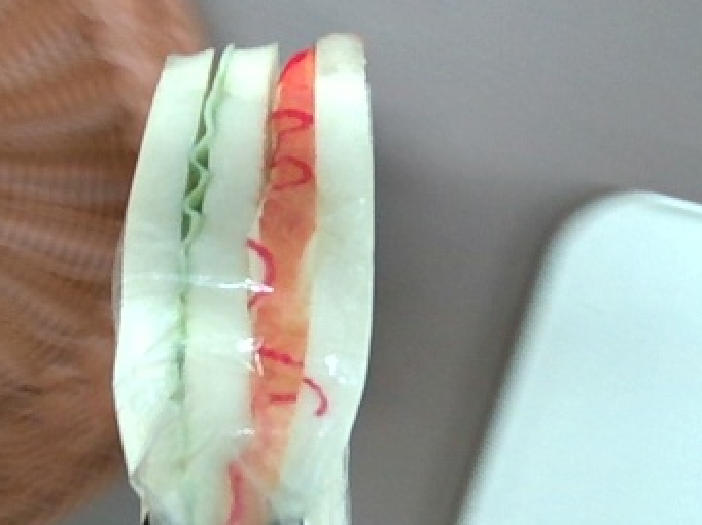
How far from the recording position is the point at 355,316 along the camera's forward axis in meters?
0.150

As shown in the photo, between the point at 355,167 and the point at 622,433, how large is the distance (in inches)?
9.26

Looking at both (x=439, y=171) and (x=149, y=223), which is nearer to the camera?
(x=149, y=223)

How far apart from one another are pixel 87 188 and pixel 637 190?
21.3 cm

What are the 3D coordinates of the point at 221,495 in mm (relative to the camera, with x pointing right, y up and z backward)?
(-22, -39, -132)

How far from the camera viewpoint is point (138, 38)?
257mm

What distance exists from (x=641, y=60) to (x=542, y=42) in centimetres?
3.8

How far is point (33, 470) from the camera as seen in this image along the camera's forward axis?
291 millimetres

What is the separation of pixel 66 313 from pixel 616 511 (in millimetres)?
249

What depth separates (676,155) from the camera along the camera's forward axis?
1.047 feet

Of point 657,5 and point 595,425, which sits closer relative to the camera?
point 657,5

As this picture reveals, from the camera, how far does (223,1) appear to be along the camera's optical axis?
11.56 inches

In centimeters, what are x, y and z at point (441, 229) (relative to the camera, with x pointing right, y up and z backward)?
(3.6, 1.3, -32.2)

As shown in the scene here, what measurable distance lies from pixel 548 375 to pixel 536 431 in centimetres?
2.6

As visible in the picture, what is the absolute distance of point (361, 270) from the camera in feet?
0.501

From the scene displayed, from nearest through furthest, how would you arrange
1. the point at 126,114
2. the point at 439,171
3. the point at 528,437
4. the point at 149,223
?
the point at 149,223, the point at 126,114, the point at 439,171, the point at 528,437

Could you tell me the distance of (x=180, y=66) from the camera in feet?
0.602

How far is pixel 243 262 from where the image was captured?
15.1 centimetres

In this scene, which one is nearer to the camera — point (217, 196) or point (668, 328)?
point (217, 196)

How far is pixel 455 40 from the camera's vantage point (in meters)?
0.303

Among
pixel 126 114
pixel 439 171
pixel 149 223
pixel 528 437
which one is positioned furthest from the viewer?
pixel 528 437

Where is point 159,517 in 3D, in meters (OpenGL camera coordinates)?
(-0.032, -0.042, -0.131)

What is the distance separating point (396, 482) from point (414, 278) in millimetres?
93
